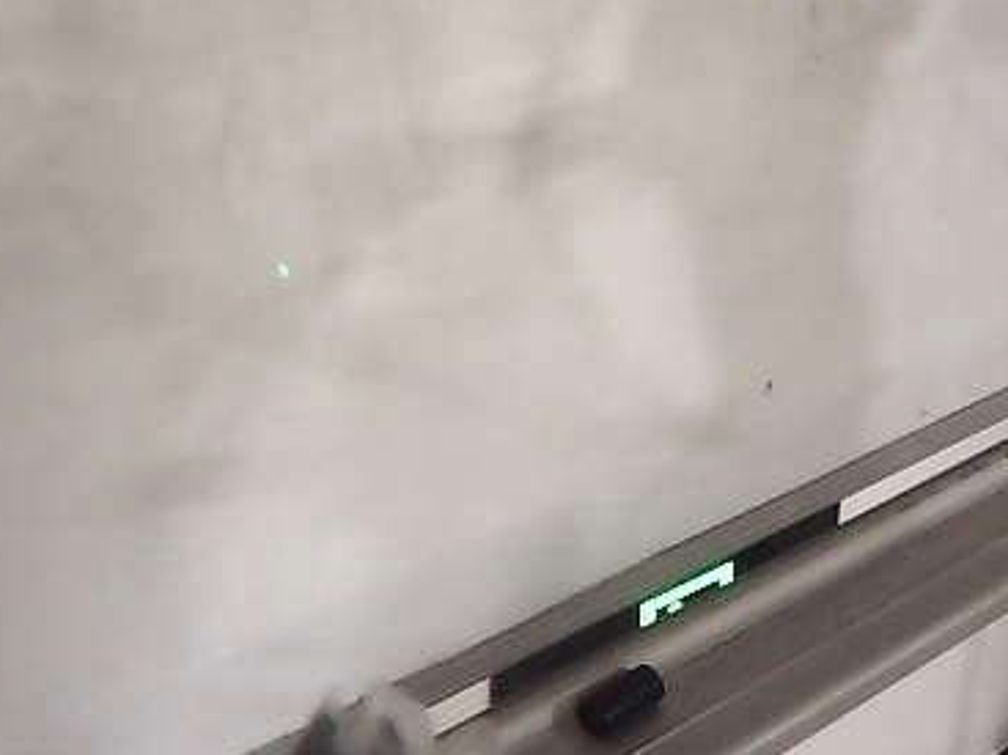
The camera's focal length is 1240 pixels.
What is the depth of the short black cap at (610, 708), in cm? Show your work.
Physical span ~ 3.7 cm
Edge pixels: (579, 726), (662, 678)
Span in pixels = sqrt((662 - 579)**2 + (726 - 678)**2) = 96 px
Distance from the camera = focal length * physical span / span in pixels = 1240 * 3.7 / 96 = 47.8 cm
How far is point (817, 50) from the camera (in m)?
0.425
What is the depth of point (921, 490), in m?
0.579
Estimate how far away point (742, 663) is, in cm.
49.3
